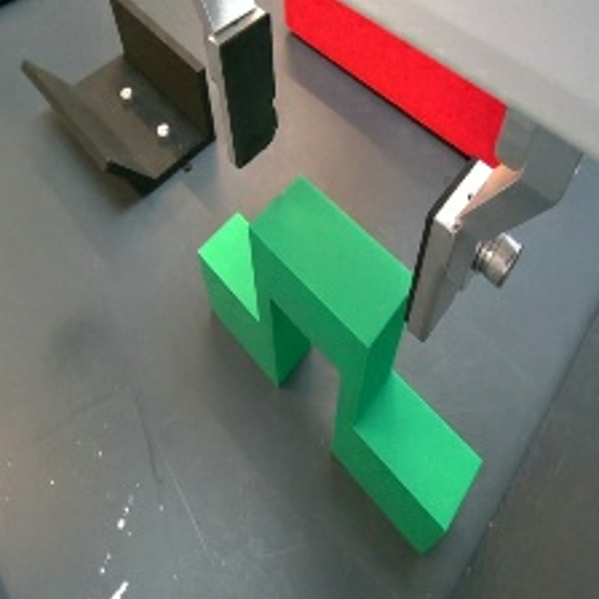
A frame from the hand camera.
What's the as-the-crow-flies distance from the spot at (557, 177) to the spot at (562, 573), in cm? around 14 cm
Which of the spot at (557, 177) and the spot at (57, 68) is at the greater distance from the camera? the spot at (57, 68)
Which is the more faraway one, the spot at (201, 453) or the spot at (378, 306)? the spot at (201, 453)
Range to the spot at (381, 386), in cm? around 19 cm
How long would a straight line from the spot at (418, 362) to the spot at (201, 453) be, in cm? around 13 cm
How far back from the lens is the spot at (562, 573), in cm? around 17 cm
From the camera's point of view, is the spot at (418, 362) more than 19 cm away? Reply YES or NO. YES
